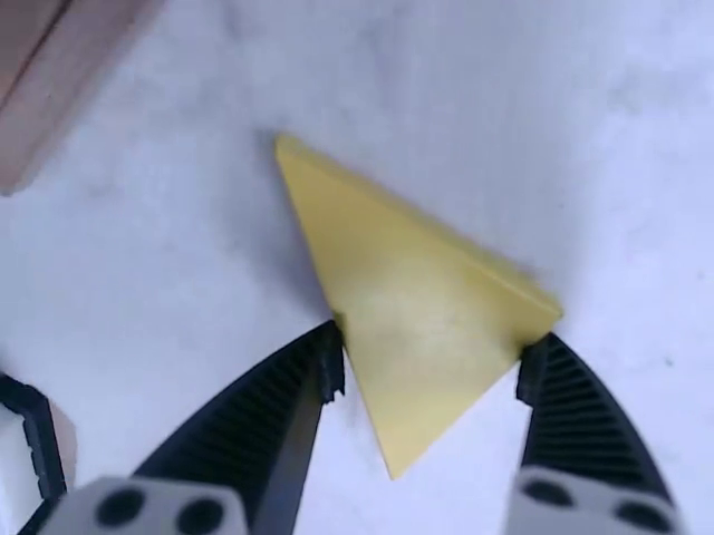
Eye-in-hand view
Which one is more in the foreground, point (5, 405) or point (524, 252)?
point (524, 252)
What's the depth of point (373, 132) in this frame (inches)?
4.1
Give me the depth of point (586, 272). Give it in inches.
4.4
Tell me how far into the scene point (132, 200) sits, measured from the camera. Give it in inches.
4.8
Distance, point (132, 200) to point (524, 252) (inches)?
3.7
How far from the camera would you say point (470, 116) is (inches)?
4.0
For the log: distance between point (5, 405) and point (446, 123) (inches)?
6.1
Guess how far point (446, 123) is from the lens. Give it in inches.
4.0
